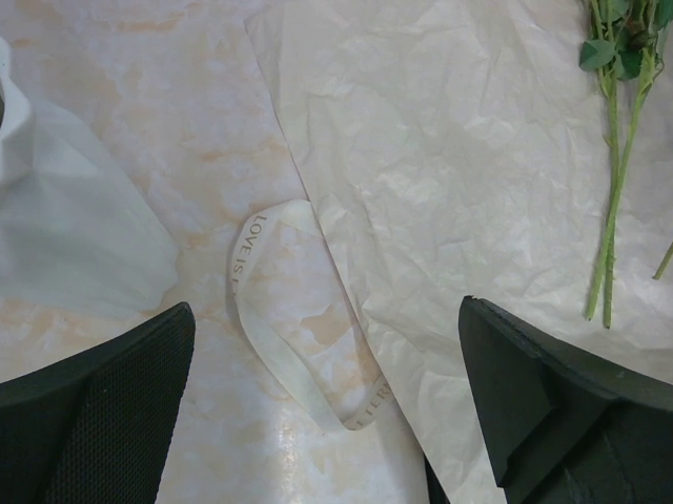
How far to go forward till I'm level with the vase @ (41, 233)? 0.9 in
Relative to my gripper, is the vase on the left or the right? left
